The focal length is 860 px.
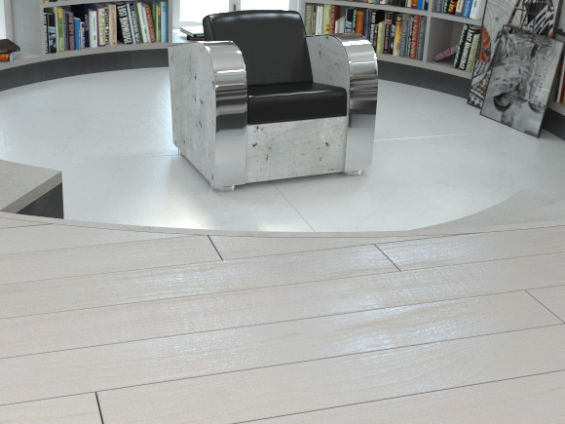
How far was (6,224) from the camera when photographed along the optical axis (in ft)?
6.27

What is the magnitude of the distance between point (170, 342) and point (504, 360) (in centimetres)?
57

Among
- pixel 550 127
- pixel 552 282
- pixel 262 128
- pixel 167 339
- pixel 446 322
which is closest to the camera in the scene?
pixel 167 339

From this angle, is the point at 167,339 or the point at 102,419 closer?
the point at 102,419

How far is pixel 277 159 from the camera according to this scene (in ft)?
13.2

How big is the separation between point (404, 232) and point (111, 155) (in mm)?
2662

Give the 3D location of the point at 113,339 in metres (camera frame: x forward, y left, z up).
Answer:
(1.50, 0.29, -0.22)

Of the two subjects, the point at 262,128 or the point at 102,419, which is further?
the point at 262,128

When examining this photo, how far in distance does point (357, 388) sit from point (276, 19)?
10.6 feet

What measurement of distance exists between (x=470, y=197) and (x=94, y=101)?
94.7 inches

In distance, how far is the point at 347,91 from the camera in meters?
4.05

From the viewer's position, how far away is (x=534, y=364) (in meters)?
1.50

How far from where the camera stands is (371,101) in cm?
410

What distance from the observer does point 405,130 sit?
16.3 feet

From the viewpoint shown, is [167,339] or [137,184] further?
[137,184]

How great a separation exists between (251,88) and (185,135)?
0.41 m

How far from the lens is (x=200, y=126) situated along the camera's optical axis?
4009 millimetres

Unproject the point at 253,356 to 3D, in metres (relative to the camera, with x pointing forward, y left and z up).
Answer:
(1.48, 0.05, -0.24)

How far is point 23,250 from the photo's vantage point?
1.80 m

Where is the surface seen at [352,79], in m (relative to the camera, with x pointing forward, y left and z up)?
(4.01, -0.32, 0.62)

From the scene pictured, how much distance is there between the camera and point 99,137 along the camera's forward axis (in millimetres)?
4598

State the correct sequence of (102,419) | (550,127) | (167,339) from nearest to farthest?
(102,419), (167,339), (550,127)

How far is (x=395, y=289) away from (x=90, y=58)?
4501 millimetres
